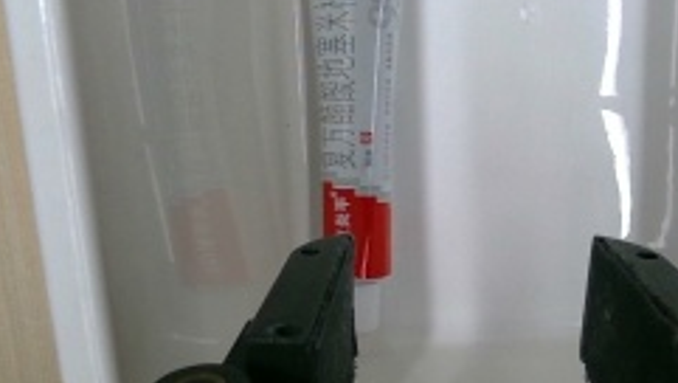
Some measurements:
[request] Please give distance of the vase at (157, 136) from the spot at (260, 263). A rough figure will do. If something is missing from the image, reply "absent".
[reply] absent
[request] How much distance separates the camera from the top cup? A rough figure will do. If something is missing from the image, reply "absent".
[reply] absent
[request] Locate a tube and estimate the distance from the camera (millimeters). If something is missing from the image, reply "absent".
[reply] (358, 83), 186 mm
